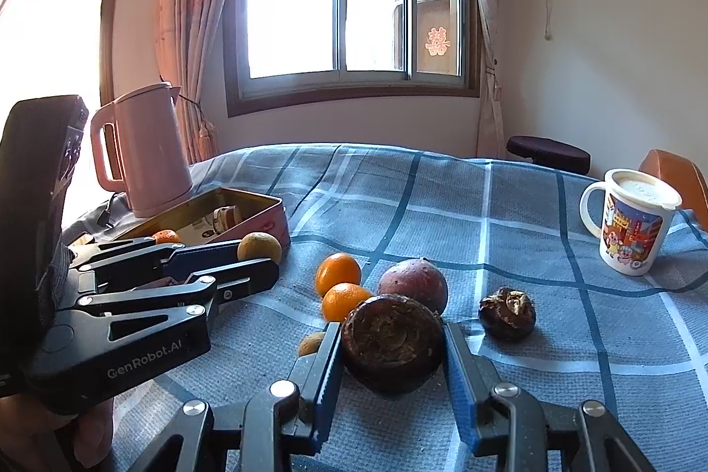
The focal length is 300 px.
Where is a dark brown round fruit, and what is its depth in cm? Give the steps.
Pixel: (391, 339)
Edges: (352, 310), (430, 376)
Span in pixels = √((430 - 352)² + (376 - 310)²) = 102 px
Real span ≈ 3.7 cm
Distance = focal length · real span / span in pixels = 300 · 3.7 / 102 = 10.9 cm
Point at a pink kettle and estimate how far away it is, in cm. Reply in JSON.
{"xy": [156, 178], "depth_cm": 39.9}
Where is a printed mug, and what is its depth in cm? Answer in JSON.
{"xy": [641, 205], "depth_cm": 21.9}
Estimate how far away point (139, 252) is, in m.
0.131
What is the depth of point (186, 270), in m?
0.146
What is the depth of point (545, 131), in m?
2.085
